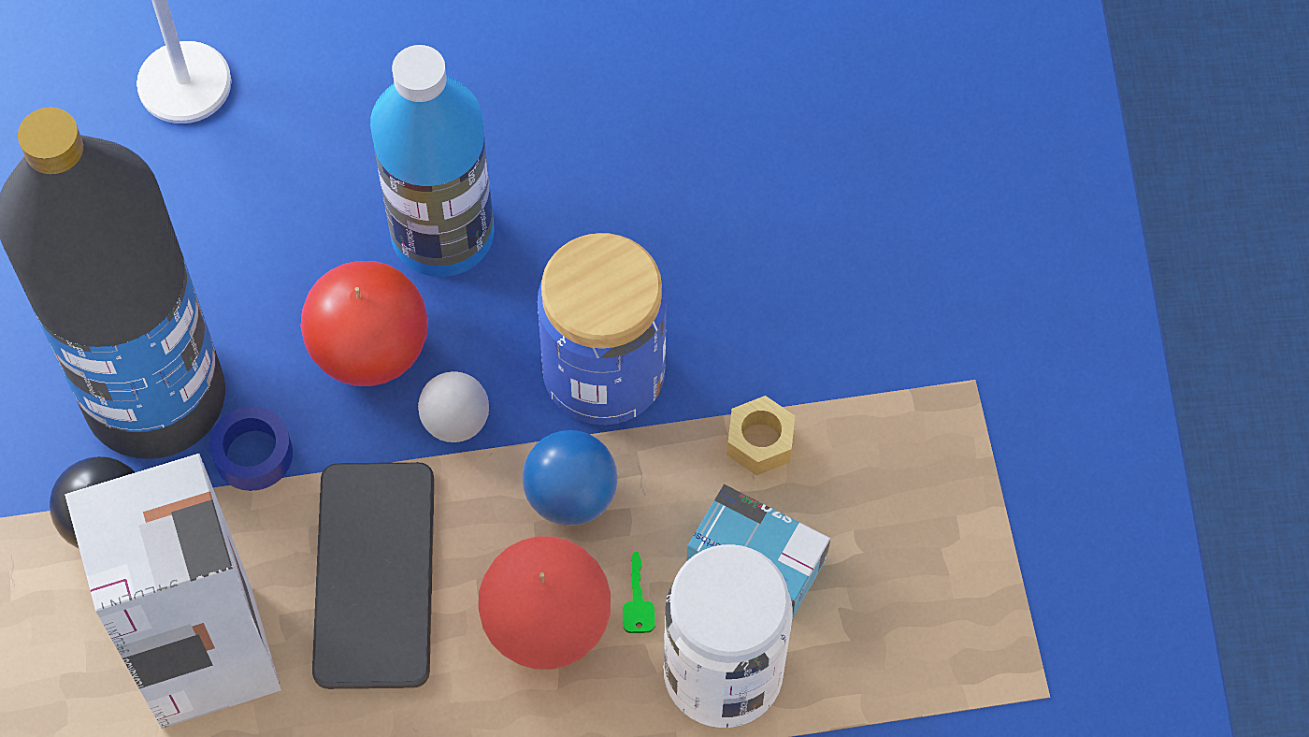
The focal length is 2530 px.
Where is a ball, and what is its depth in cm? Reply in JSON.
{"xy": [569, 478], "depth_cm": 147.3}
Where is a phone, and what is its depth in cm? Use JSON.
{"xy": [374, 576], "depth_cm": 149.5}
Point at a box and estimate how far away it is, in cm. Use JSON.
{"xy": [765, 536], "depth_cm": 148.1}
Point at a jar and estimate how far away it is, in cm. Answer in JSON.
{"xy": [602, 328], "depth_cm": 144.4}
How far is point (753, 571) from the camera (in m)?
1.37
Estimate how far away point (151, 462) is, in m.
1.54
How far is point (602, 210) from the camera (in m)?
1.61
